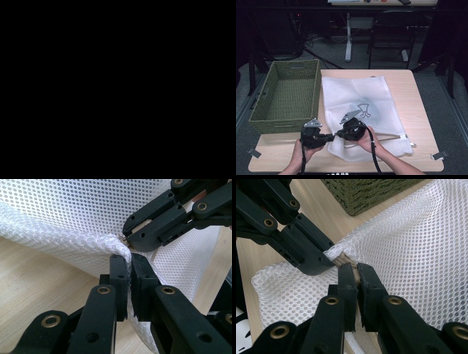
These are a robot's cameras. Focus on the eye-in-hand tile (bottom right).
Relative to point (297, 254), point (436, 212) is further back by 8cm.
Of the two, point (435, 343) and point (247, 259), the one nearest the camera is point (435, 343).
In this image, the depth of point (444, 204) is roughly 18cm.
Point (240, 322) has a depth from the camera of 19cm.
The camera is separated from point (463, 294) by 16cm.
A string stretched from point (297, 254) to point (463, 294) would measure 15cm.
